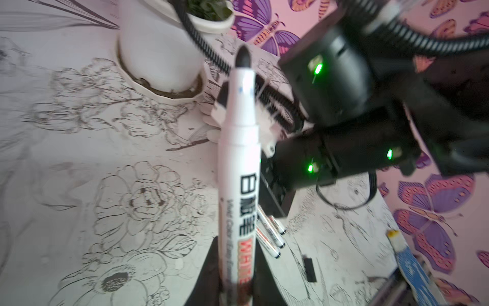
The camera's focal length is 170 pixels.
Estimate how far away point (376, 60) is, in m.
0.11
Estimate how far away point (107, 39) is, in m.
0.30
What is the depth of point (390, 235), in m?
0.51
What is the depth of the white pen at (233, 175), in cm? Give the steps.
Actual size ≈ 1.4 cm
Opposite edges: (217, 175), (259, 176)
Apparent size = sqrt((259 - 217)^2 + (176 - 175)^2) = 42 px
Distance = focal length * actual size / apparent size = 170 * 1.4 / 42 = 5.7 cm
